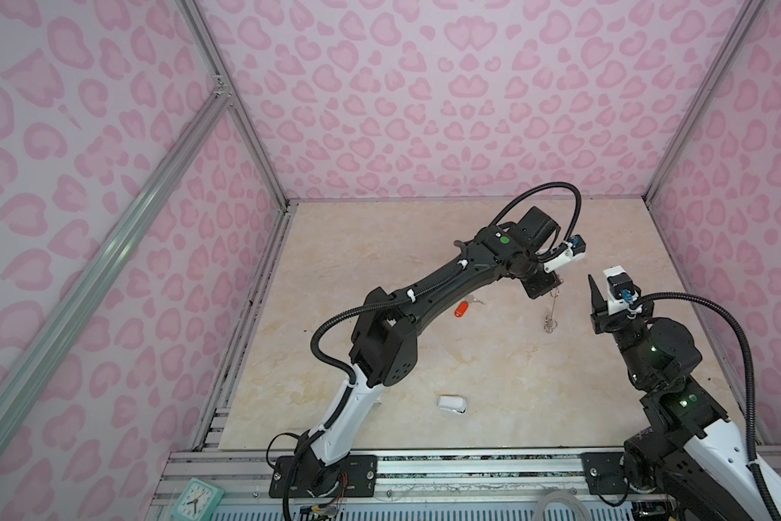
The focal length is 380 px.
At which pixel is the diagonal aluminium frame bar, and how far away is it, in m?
(206, 117), 0.855 m
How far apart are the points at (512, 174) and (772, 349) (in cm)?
75.2
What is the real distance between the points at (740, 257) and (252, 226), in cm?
127.1
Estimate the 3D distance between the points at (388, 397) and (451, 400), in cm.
14.0
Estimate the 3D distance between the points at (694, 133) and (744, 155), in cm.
17.7
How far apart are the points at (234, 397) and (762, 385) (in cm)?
117.4
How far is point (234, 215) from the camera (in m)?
1.019
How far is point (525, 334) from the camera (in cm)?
94.5
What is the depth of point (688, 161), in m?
1.080
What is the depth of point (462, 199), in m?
1.217
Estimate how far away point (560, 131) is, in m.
1.073
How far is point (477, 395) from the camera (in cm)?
85.4
